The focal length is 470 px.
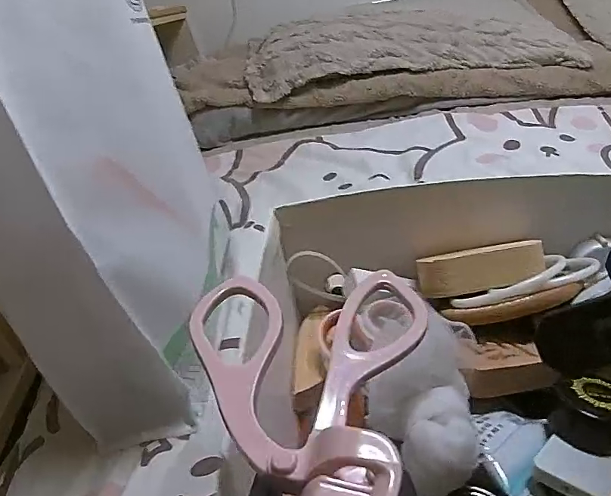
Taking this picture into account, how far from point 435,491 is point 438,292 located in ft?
0.48

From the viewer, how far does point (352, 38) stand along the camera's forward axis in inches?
31.69

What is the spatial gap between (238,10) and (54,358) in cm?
115.2

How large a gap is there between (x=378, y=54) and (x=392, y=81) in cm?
5.9

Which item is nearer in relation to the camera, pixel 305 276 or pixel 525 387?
pixel 525 387

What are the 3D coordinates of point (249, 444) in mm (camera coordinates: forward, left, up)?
(104, 14, -47)

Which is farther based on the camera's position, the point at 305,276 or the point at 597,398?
the point at 305,276

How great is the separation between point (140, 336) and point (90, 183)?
95 millimetres

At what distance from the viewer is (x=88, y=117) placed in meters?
0.24

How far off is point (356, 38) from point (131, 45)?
616 mm

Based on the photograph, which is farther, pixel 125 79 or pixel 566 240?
pixel 566 240

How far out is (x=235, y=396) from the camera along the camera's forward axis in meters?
0.12

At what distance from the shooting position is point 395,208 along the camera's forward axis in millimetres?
303

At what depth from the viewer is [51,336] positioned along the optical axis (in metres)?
0.25

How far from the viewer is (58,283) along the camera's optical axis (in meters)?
0.23

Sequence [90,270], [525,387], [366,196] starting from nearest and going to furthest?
1. [525,387]
2. [90,270]
3. [366,196]

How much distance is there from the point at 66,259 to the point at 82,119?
0.08 meters

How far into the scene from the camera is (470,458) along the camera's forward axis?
158mm

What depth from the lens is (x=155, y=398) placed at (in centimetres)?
28.0

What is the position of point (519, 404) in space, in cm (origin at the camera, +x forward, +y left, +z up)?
(22.4, -11.7, -8.0)

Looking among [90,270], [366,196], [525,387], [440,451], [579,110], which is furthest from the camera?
[579,110]

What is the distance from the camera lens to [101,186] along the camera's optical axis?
0.25m

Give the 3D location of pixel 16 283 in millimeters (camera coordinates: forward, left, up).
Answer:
(229, 164, -10)
